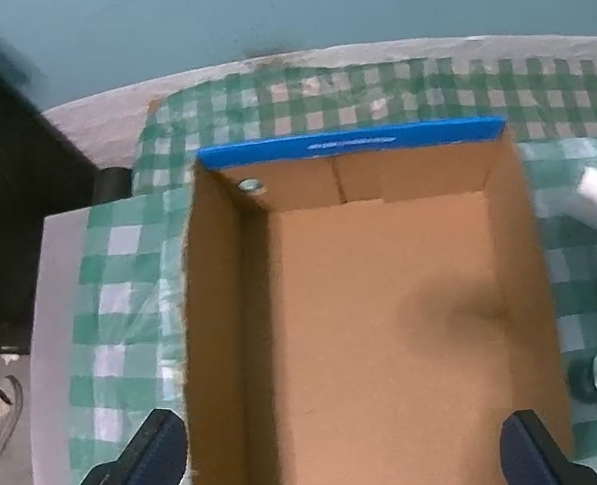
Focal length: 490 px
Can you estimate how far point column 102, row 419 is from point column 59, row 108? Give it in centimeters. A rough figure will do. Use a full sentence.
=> Measured point to point, point column 59, row 108 and point column 102, row 419 are 83 centimeters apart.
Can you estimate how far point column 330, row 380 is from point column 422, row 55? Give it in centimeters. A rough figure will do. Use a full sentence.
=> Measured point to point, point column 422, row 55 and point column 330, row 380 are 71 centimeters apart.
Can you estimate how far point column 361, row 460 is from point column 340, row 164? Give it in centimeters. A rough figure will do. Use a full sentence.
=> Measured point to point, point column 340, row 164 and point column 361, row 460 are 23 centimeters apart.
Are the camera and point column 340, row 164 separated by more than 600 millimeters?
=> no
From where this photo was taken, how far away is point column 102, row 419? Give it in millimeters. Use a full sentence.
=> Point column 102, row 419 is at a depth of 403 millimeters.
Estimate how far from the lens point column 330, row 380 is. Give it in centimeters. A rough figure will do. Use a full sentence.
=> From the viewpoint of this photo, point column 330, row 380 is 38 centimeters away.
